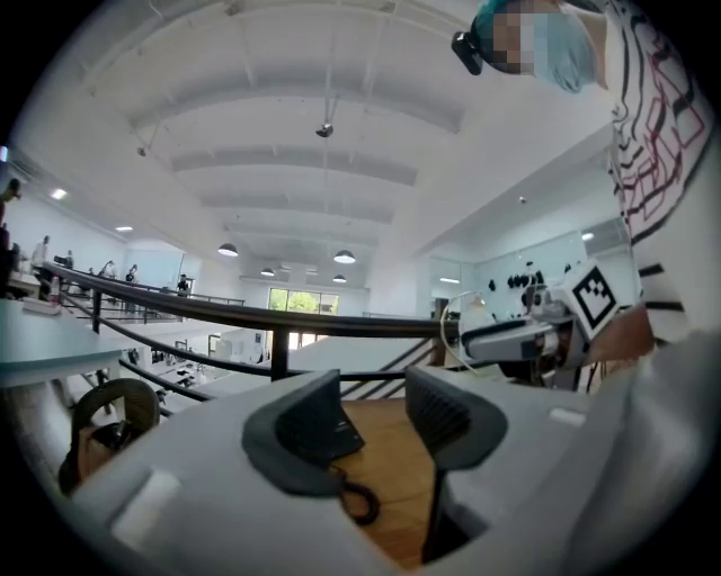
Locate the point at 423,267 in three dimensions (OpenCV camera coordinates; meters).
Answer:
(1.360, -0.484, 3.996)

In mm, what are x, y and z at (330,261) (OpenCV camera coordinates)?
(-1428, -1013, 6591)

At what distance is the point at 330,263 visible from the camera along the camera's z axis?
6602 mm

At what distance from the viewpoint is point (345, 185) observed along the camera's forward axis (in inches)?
141.79

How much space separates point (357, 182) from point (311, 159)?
3.711 ft

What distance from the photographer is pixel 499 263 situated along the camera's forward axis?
3.550 m

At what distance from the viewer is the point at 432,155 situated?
2702mm

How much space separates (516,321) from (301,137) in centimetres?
383.7

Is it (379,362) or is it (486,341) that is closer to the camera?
(486,341)

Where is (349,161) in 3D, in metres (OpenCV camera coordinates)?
(-0.345, -2.550, 2.978)

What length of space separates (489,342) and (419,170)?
401.2cm

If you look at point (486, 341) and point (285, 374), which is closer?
point (486, 341)

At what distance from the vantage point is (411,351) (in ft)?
8.553

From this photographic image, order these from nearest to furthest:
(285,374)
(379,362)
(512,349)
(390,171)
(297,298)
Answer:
(512,349) < (285,374) < (379,362) < (390,171) < (297,298)

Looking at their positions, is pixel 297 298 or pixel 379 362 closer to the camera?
pixel 379 362

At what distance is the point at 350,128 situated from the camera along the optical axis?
2.249 metres

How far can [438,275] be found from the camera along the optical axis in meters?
4.276

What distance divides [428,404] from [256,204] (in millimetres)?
5379

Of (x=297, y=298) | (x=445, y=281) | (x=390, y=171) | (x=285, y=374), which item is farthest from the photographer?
(x=297, y=298)

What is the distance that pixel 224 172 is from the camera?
109.40 inches

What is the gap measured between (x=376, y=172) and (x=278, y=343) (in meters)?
3.823

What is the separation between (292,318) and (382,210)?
14.837ft

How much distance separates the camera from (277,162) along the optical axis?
2841 millimetres
